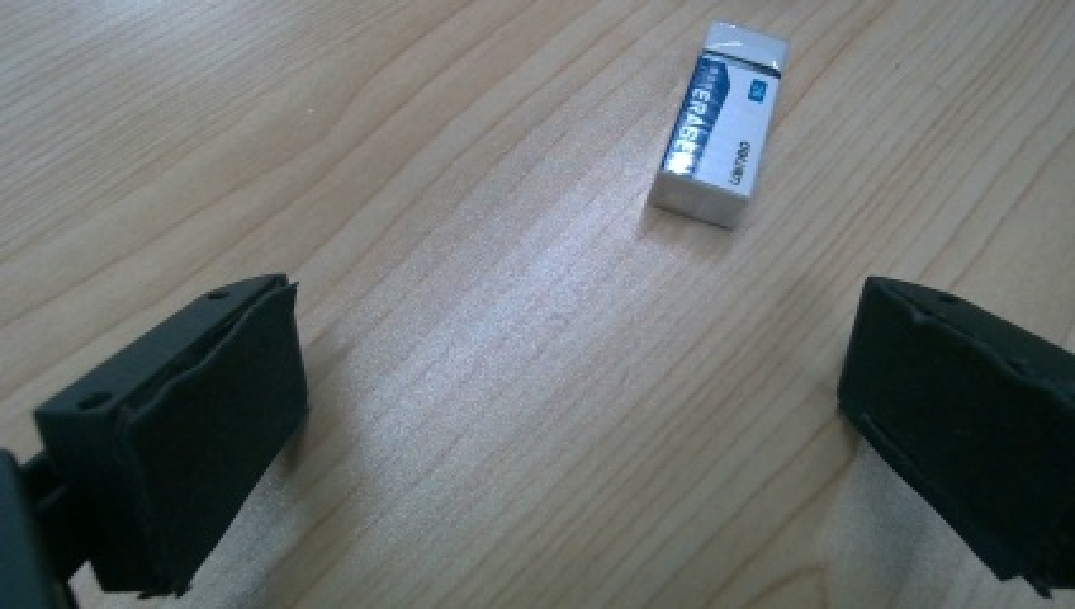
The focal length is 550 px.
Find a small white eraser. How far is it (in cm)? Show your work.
Location: (703, 183)
Edges: (680, 110), (764, 138)
Size in the image = sqrt((764 - 680)**2 + (138 - 110)**2) = 89 px
Real size ~ 1.7 cm
Distance from the camera = focal length * real size / size in the image = 550 * 1.7 / 89 = 10.5 cm
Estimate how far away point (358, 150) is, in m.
0.116
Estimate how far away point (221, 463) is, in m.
0.068
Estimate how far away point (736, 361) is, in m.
0.099
